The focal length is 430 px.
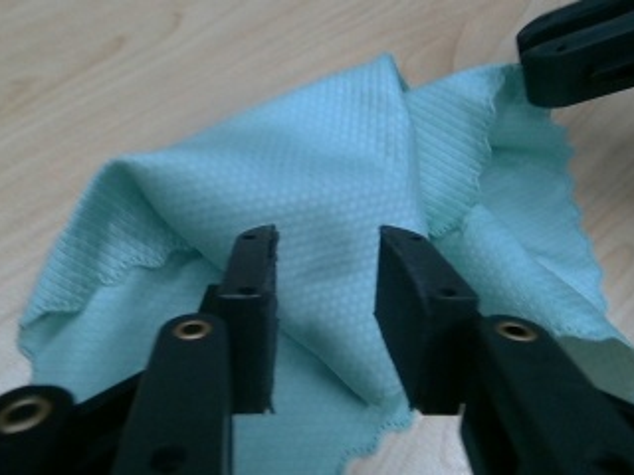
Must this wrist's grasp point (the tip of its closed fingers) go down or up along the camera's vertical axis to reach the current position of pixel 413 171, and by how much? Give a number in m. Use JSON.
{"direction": "up", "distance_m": 0.030}

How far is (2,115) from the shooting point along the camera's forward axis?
0.170 metres

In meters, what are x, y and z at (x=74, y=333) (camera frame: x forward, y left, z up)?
(0.134, 0.079, -0.031)

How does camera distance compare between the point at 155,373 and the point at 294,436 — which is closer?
the point at 155,373

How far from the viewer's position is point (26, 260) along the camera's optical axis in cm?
14.4

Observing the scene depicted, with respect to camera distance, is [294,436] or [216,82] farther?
[216,82]

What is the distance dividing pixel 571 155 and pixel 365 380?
15.6 cm

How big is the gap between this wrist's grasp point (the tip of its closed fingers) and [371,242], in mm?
23

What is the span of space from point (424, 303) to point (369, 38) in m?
0.195

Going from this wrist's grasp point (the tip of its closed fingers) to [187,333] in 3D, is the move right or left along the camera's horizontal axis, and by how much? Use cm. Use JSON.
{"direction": "left", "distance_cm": 2.2}

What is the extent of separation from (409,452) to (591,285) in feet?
0.327

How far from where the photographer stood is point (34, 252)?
0.477 ft

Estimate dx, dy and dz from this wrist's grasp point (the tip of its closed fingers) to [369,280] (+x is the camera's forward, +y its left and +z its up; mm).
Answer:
(13, -14, -5)

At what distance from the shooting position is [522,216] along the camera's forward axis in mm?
187

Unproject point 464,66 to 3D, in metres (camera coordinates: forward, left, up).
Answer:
(0.231, -0.077, 0.090)

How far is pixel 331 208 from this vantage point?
5.20 inches

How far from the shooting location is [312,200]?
0.131 m

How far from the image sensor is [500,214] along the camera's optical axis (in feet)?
0.607

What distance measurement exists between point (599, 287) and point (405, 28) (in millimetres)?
161

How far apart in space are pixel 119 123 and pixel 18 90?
0.049 meters

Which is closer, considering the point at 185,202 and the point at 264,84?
the point at 185,202

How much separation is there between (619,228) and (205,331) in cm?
19.5

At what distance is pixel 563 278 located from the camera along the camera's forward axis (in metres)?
0.175

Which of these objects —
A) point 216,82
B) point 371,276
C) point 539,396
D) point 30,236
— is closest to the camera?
point 539,396

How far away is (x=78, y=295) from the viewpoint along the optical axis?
0.443 ft

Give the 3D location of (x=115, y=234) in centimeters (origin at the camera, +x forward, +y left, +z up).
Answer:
(13.9, 6.7, 0.1)

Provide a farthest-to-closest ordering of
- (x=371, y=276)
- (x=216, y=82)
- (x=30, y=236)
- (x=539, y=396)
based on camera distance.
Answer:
(x=216, y=82), (x=30, y=236), (x=371, y=276), (x=539, y=396)
